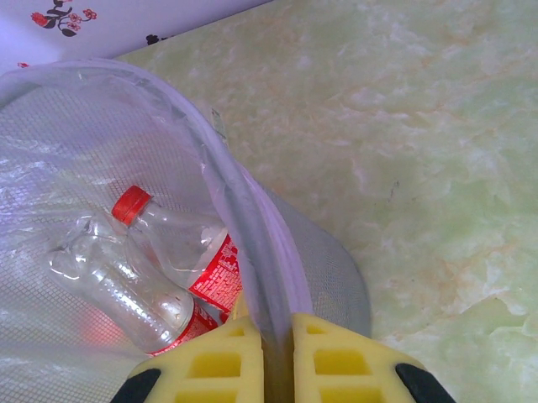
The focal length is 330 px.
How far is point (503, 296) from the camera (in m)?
0.29
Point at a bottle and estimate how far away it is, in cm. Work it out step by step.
Location: (191, 245)
Edges: (163, 272), (200, 214)
Span in pixels = sqrt((200 - 163)^2 + (272 - 214)^2) = 69 px
Real span: about 5.8 cm
Depth = focal length * real span / span in pixels = 330 * 5.8 / 69 = 27.7 cm
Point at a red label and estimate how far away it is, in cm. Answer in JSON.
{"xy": [217, 285], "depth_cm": 25.4}
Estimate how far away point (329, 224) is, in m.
0.37
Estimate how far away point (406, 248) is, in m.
0.33
